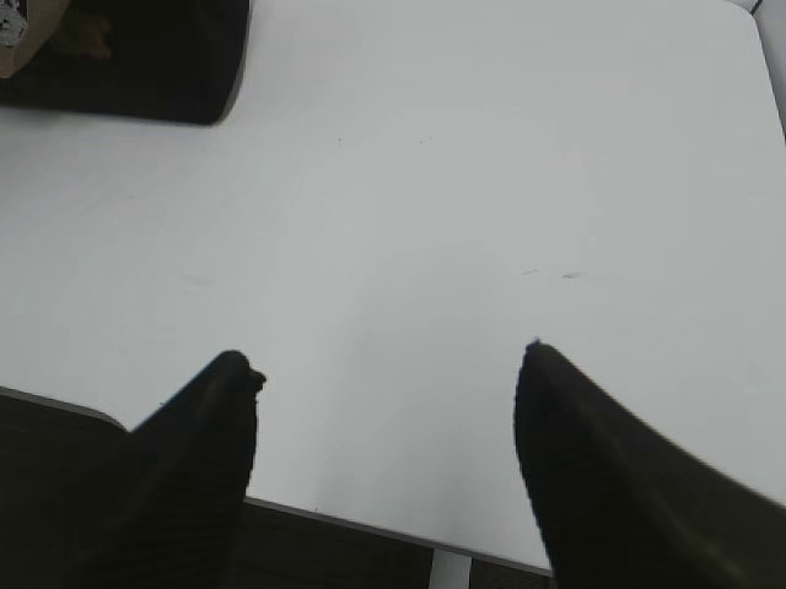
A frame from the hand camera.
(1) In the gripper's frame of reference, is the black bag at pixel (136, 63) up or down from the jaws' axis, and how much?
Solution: 3.3 cm up
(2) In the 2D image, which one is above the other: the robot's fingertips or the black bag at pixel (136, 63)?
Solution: The black bag at pixel (136, 63)
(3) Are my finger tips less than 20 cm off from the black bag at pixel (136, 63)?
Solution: No
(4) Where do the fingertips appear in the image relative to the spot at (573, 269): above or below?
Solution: Below
